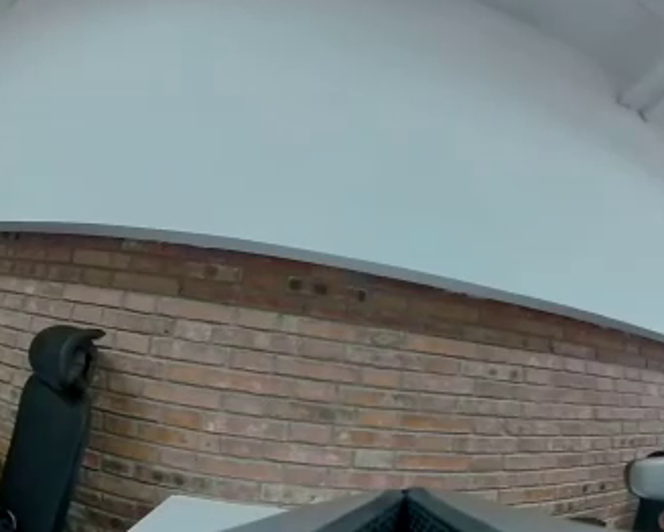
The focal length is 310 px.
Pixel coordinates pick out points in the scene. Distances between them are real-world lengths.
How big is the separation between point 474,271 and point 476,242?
9.0 centimetres

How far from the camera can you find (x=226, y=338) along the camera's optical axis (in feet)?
2.729

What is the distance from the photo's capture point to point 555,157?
99.7cm

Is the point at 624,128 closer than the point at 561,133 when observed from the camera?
No

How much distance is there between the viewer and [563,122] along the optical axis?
108.5cm

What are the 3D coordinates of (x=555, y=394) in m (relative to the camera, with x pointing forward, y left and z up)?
(0.798, -0.758, -0.414)

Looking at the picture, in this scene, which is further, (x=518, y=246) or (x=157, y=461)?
(x=518, y=246)

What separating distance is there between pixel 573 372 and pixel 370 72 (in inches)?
50.65

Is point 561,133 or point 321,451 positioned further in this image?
point 561,133

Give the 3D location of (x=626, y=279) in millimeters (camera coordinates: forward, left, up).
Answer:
(839, -1089, 21)

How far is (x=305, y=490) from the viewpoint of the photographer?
68.5cm

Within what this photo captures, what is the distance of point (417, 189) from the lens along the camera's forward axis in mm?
867

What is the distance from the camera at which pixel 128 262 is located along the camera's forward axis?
35.47 inches

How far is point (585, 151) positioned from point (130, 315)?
175.5 centimetres

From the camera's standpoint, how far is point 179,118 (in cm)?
91.5

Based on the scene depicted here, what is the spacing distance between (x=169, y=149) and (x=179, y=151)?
35mm

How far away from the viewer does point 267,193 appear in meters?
0.829
